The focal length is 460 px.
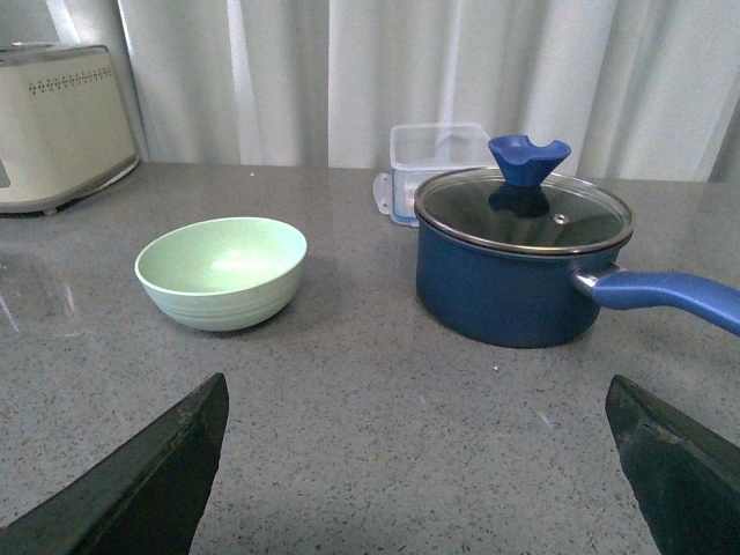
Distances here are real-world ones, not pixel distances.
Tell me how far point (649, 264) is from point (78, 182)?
0.70m

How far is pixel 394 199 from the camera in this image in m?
0.55

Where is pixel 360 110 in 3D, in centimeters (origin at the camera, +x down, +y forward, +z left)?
(-26.4, 70.1, 1.6)

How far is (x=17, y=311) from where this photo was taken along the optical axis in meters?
0.40

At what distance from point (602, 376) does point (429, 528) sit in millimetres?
175

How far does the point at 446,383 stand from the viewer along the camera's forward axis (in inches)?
12.56

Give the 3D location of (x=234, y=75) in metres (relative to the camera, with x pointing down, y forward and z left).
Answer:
(-0.309, 0.681, 0.203)

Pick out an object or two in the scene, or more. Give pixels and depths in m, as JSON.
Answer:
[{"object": "dark navy pot", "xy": [522, 258], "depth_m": 0.304}]

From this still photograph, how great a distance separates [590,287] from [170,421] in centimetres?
28.5

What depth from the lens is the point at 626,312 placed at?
15.45 inches

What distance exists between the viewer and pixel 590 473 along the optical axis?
0.26m

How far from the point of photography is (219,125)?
748 mm

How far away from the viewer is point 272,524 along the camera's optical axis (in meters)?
0.23

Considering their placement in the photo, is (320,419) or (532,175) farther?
(532,175)

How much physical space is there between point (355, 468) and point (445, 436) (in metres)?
0.06

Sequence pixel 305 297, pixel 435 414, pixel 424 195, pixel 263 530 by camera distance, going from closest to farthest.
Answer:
pixel 263 530, pixel 435 414, pixel 424 195, pixel 305 297

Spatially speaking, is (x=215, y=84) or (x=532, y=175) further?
(x=215, y=84)

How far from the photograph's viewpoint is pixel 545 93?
2.164ft
